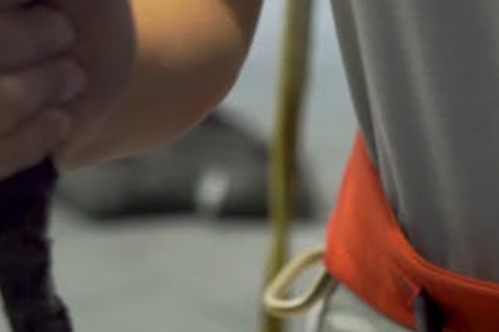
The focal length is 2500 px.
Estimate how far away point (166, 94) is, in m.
1.20
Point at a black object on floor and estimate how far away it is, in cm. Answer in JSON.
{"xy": [185, 178], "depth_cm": 468.0}
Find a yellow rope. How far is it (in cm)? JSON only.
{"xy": [280, 221], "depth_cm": 178.4}
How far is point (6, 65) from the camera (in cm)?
96.7
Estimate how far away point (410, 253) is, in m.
1.26
